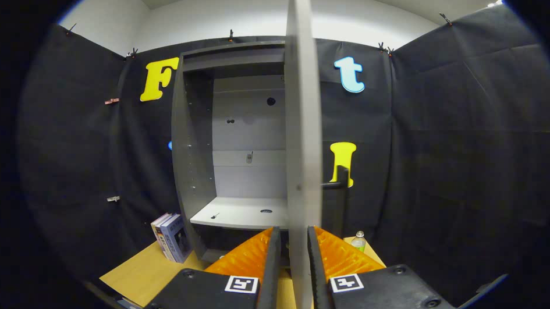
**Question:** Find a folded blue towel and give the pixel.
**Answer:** no folded blue towel in view

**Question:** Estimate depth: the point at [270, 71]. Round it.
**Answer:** 66 centimeters

